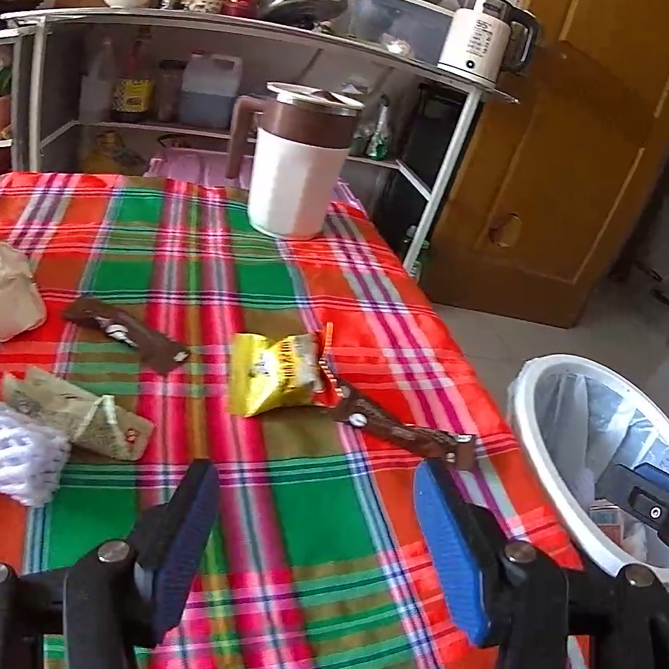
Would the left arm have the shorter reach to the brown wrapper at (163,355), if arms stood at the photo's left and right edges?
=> Yes
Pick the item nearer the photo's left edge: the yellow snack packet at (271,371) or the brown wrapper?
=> The brown wrapper
